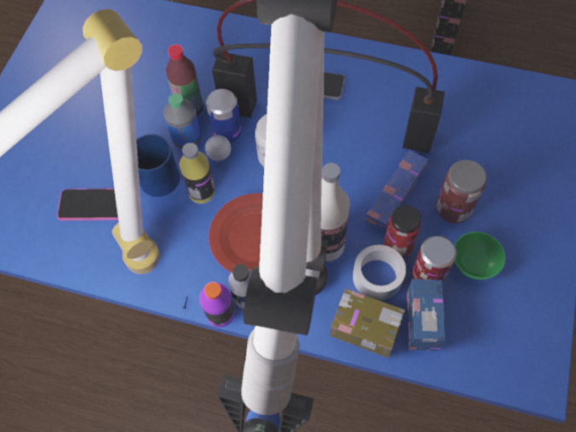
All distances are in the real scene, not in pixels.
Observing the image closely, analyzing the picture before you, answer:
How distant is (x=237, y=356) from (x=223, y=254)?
94.0cm

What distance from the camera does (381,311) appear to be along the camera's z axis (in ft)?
4.096

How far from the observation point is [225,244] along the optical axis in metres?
1.380

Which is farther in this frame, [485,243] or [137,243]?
[485,243]

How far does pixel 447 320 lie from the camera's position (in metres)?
1.303

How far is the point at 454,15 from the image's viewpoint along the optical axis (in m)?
2.340

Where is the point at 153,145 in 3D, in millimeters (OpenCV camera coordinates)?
(-288, -152, 1420)

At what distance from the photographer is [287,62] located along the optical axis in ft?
1.892

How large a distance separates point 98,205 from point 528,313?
91.8 cm

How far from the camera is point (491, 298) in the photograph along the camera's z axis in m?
1.321

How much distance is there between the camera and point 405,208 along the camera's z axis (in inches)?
50.13

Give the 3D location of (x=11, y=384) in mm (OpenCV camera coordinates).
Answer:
(-918, 559, 2195)

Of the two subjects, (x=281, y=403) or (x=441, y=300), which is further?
(x=441, y=300)

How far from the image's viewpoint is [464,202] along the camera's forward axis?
1.310 m

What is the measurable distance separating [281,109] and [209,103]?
0.845m

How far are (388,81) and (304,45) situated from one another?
1.040 meters

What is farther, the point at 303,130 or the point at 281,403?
the point at 281,403
